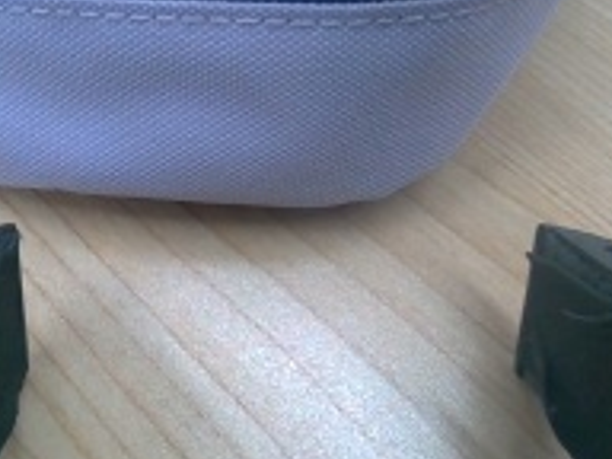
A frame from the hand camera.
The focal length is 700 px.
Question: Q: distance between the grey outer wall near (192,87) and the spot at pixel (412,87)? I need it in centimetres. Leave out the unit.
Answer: 2.9

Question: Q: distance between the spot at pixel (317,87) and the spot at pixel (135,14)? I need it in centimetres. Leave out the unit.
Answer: 2.5

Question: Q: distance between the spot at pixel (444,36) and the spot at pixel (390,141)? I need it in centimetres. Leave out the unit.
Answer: 1.6

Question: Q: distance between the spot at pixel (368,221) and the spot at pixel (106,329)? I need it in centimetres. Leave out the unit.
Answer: 4.6

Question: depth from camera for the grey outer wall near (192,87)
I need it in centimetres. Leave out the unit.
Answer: 9.2

